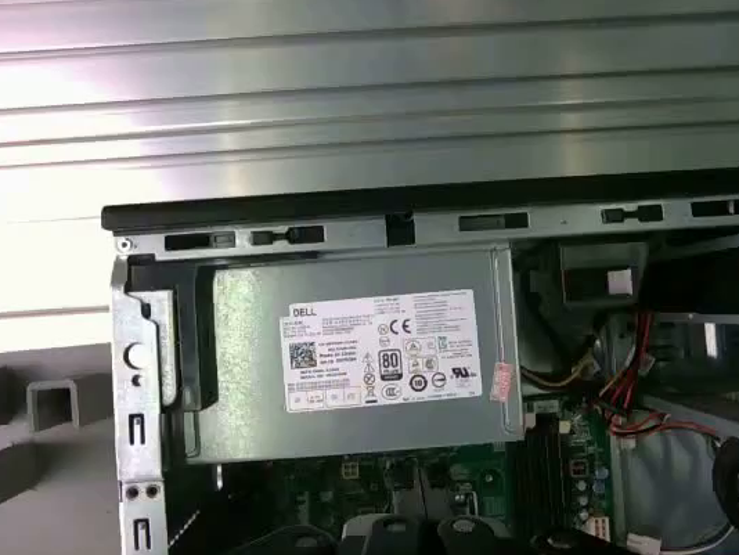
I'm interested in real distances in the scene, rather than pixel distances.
The vector from point (x=342, y=103) to point (x=624, y=201) has a length of 22.9 centimetres.
The distance from the camera to point (x=731, y=396) is 32.6 centimetres.
The scene depth at point (x=476, y=487) is 35.0 centimetres.
